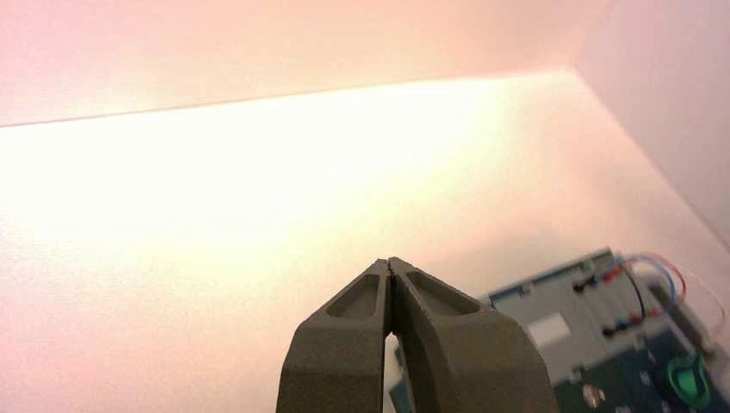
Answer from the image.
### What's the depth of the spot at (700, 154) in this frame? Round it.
The estimated depth of the spot at (700, 154) from the camera is 66 centimeters.

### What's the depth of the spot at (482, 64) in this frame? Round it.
The estimated depth of the spot at (482, 64) from the camera is 76 centimeters.

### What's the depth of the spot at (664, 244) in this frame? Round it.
The estimated depth of the spot at (664, 244) from the camera is 63 centimeters.

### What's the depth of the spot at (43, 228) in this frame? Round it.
The estimated depth of the spot at (43, 228) from the camera is 49 centimeters.

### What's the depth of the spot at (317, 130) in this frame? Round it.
The estimated depth of the spot at (317, 130) from the camera is 66 centimeters.

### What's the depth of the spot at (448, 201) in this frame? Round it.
The estimated depth of the spot at (448, 201) from the camera is 61 centimeters.

